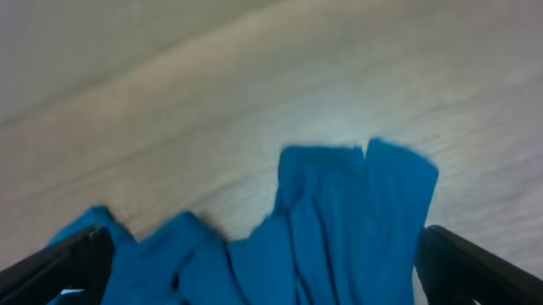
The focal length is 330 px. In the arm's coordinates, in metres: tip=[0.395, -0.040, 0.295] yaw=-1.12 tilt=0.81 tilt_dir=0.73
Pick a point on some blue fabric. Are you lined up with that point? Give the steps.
Blue fabric: pixel (325, 254)
Spot straight below the gripper: (336, 239)
Error right in the image: about -0.014 m
Error up in the image: about -0.015 m
Image right, in the arm's axes = (cos(yaw), sin(yaw)) = (cos(-1.12), sin(-1.12)) = (0.436, -0.900)
Image up, in the arm's axes = (-sin(yaw), cos(yaw)) = (0.900, 0.436)
Move = error right * image right + error up * image up = -0.014 * (0.436, -0.900) + (-0.015) * (0.900, 0.436) = (-0.020, 0.006) m
Target = tip + move = (0.395, -0.040) + (-0.020, 0.006) = (0.375, -0.034) m
Distance to move = sqrt((-0.020)^2 + 0.006^2) = 0.021 m
Lined up (within 0.02 m)? 0.021 >= 0.02, so no
